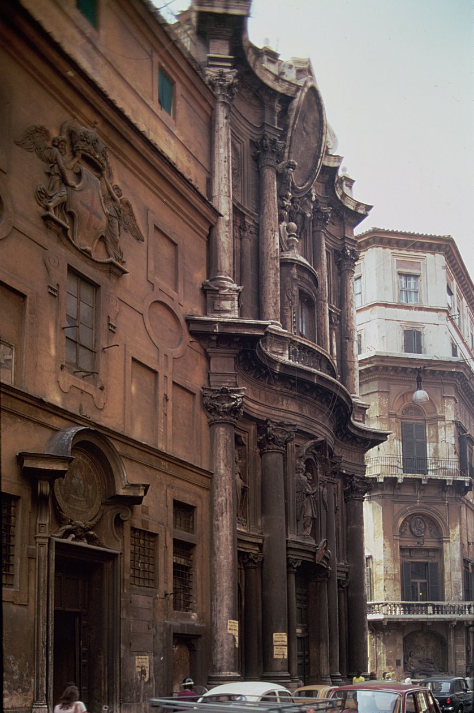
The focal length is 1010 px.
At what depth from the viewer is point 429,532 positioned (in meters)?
49.0

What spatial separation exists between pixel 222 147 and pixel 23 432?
39.5 ft

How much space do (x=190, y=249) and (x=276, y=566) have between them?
812 cm

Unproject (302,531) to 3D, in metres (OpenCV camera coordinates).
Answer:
(1.78, 4.74, 27.45)

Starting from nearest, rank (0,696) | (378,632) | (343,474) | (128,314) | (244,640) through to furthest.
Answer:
1. (0,696)
2. (128,314)
3. (244,640)
4. (343,474)
5. (378,632)

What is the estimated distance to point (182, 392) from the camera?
22.4m

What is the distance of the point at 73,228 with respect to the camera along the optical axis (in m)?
18.2

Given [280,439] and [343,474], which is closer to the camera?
[280,439]

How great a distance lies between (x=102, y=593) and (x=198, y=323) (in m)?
7.01

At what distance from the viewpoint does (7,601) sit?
49.0 feet

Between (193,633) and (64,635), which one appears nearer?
(64,635)

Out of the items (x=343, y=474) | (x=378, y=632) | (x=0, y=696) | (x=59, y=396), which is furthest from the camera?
(x=378, y=632)

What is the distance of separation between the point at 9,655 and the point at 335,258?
22.9 metres

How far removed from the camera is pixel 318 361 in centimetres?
2881

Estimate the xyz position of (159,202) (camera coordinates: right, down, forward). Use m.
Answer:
(-1.70, -3.37, 22.09)

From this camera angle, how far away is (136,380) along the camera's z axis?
66.0 feet

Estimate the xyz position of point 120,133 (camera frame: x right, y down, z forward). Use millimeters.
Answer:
(-2327, -4446, 20125)

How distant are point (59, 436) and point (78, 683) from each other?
4.50 m

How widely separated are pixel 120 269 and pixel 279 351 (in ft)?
26.5

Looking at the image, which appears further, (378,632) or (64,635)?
(378,632)

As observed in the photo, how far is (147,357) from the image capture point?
20609 millimetres

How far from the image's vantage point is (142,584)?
769 inches

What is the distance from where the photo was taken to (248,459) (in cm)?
2569
